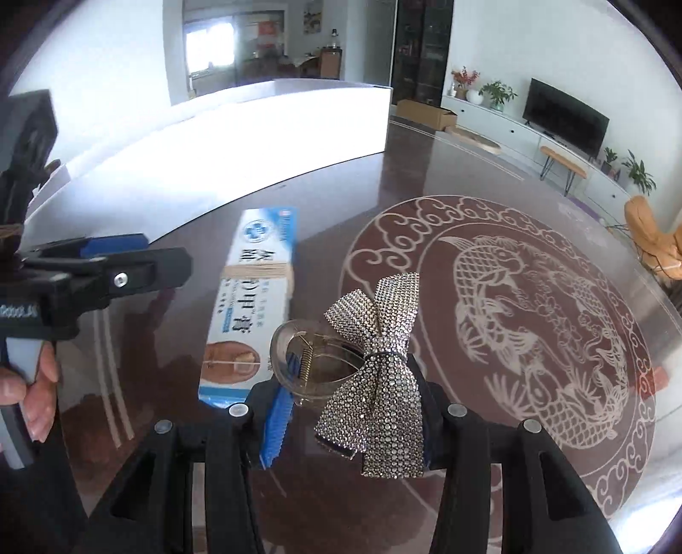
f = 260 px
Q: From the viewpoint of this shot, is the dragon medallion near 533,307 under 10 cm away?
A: No.
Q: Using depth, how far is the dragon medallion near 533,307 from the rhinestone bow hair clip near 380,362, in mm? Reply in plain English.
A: The dragon medallion near 533,307 and the rhinestone bow hair clip near 380,362 are 137 mm apart.
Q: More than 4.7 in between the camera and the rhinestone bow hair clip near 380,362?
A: No.
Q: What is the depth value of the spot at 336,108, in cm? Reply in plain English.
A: The spot at 336,108 is at a depth of 23.5 cm.
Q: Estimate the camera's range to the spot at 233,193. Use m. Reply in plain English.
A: From the lens, the spot at 233,193 is about 0.226 m away.
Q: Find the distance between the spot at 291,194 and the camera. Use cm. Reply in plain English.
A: The spot at 291,194 has a depth from the camera of 22.6 cm.
